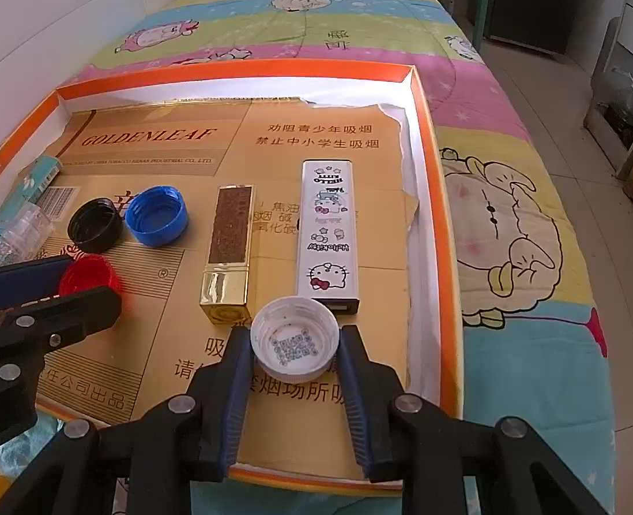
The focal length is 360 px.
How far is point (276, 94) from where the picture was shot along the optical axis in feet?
0.751

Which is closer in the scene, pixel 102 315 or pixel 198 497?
pixel 198 497

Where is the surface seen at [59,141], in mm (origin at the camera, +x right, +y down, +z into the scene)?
(-218, -97, 230)

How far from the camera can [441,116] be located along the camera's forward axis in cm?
22.5

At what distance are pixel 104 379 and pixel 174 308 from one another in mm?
45

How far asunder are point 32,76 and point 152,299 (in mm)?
382

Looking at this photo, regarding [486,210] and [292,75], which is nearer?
[486,210]

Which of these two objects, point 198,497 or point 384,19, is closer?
point 198,497

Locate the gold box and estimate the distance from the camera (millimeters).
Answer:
(230,257), 135 millimeters

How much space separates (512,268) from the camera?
0.152m

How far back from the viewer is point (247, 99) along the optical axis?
0.773 ft

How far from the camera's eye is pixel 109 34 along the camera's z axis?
1.319ft

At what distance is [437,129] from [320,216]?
12.1 cm

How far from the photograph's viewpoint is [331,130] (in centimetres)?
21.0

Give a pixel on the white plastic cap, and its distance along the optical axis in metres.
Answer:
(295, 338), 0.120 metres

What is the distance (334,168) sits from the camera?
0.170 metres

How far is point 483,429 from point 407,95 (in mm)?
199

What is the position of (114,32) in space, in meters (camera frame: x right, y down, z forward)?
(-0.321, -0.360, 0.414)

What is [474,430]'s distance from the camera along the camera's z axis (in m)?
0.073
